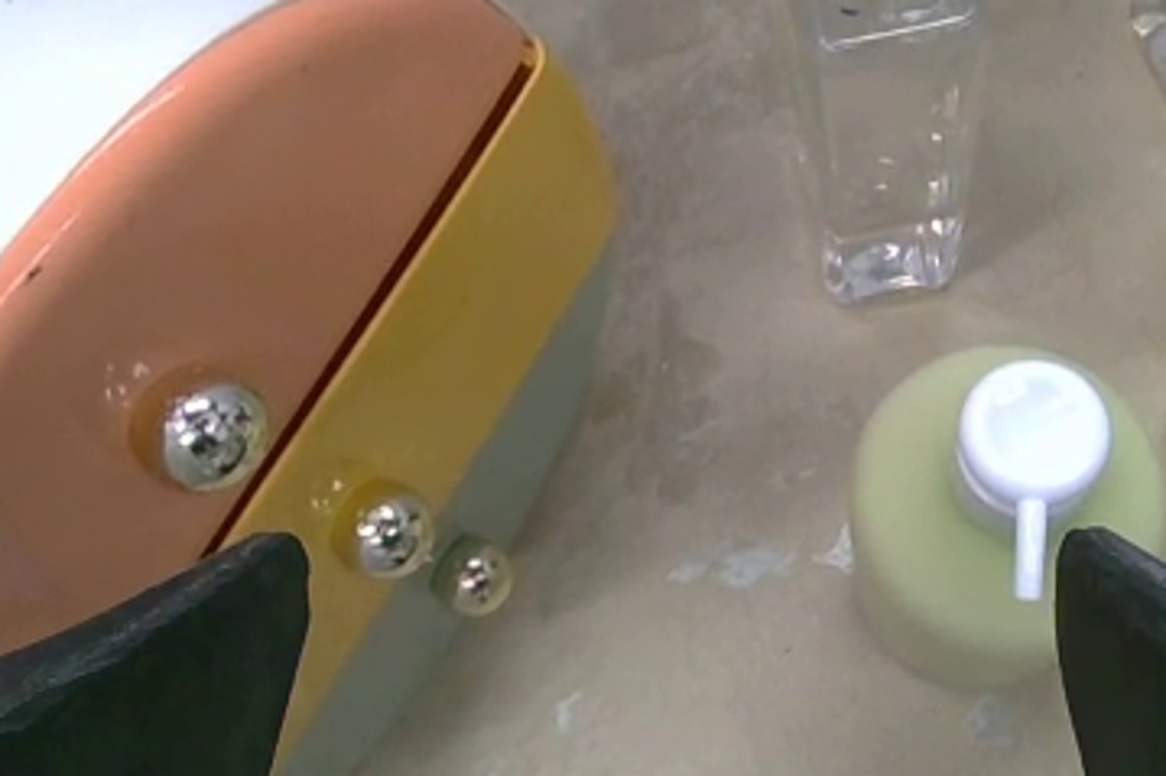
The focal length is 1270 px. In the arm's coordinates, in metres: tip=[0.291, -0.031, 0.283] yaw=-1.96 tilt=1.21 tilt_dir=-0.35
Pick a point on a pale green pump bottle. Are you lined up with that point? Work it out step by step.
Pale green pump bottle: pixel (1011, 517)
Going straight down, the gripper lands at: (806, 741)
Offset right in the picture ≈ 0.051 m
Offset up in the picture ≈ 0.031 m
Picture right, in the arm's axes = (cos(yaw), sin(yaw)) = (cos(-1.96), sin(-1.96)) = (-0.379, -0.925)
Picture up, in the arm's axes = (-sin(yaw), cos(yaw)) = (0.925, -0.379)
Move = offset right × picture right + offset up × picture up = 0.051 × (-0.379, -0.925) + 0.031 × (0.925, -0.379) = (0.009, -0.059) m
Goal = tip + move = (0.291, -0.031) + (0.009, -0.059) = (0.300, -0.090) m
Distance to move = √(0.009² + (-0.059)²) = 0.060 m
Lined up (within 0.02 m)? 0.060 ≥ 0.02, so no
